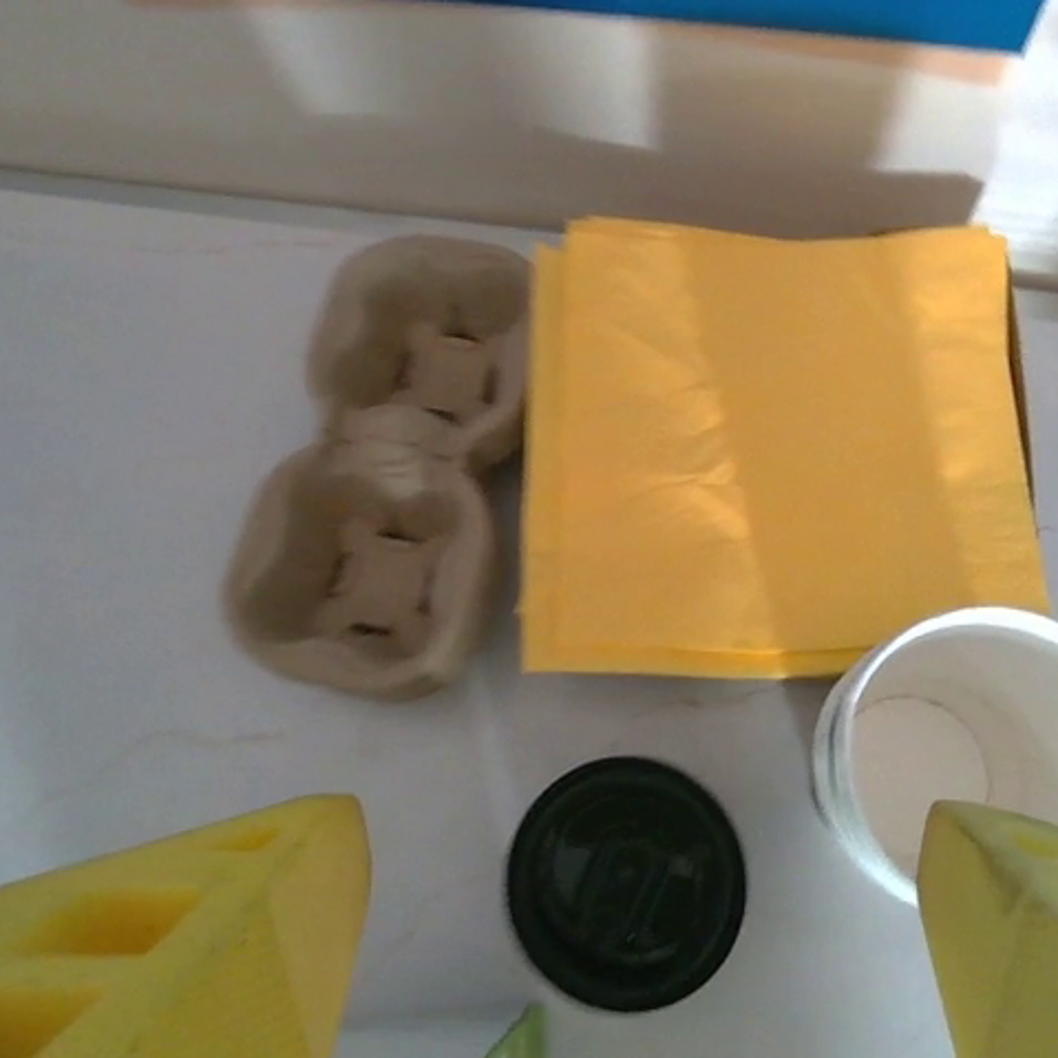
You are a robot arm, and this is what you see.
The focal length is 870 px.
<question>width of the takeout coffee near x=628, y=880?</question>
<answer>89 mm.</answer>
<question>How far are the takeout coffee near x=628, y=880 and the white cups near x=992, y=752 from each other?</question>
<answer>149 mm.</answer>
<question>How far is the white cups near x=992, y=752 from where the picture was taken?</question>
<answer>332 mm.</answer>
